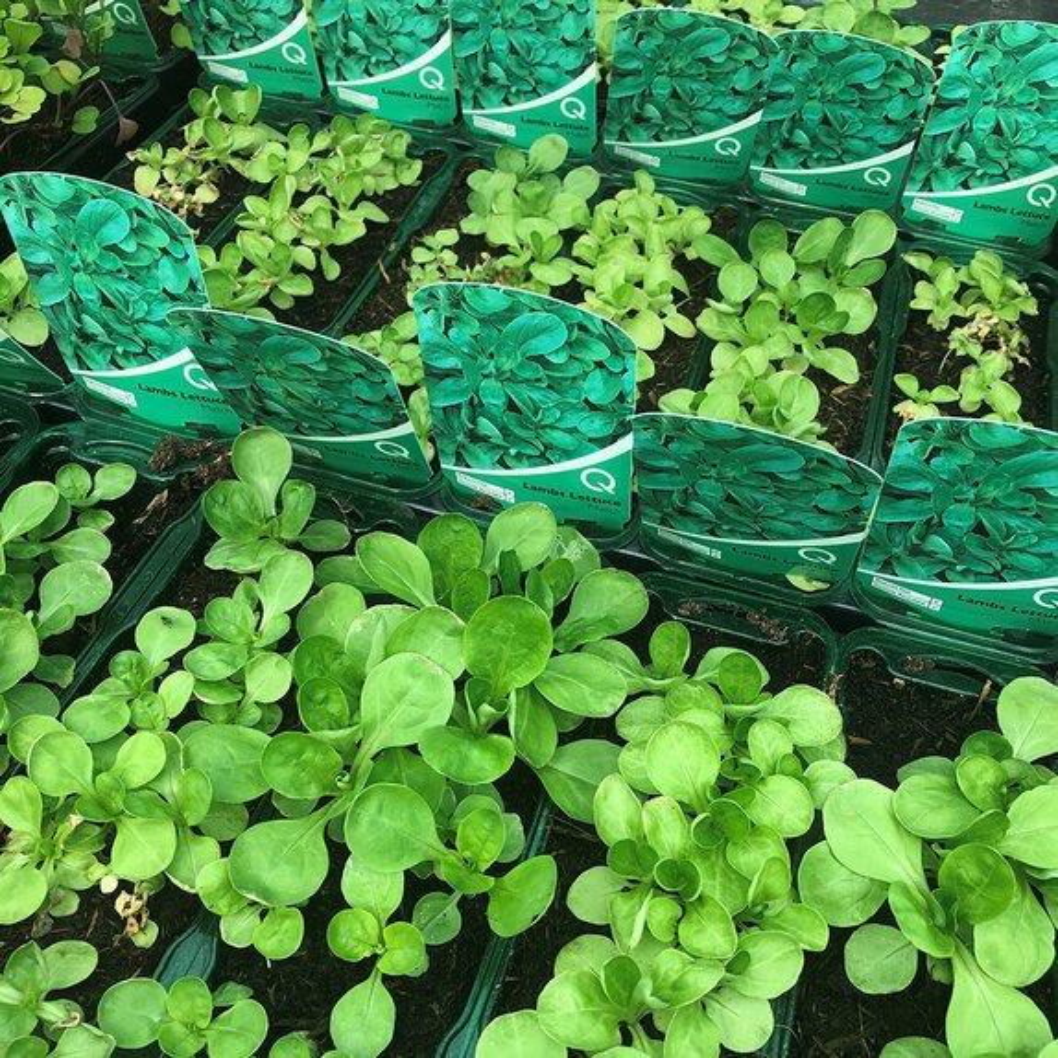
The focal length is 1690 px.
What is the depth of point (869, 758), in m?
0.523
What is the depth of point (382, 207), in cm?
69.1
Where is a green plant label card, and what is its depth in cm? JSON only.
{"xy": [308, 393], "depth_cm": 54.1}
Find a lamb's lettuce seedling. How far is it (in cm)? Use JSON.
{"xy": [264, 507], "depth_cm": 54.9}
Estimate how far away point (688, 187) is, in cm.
67.5
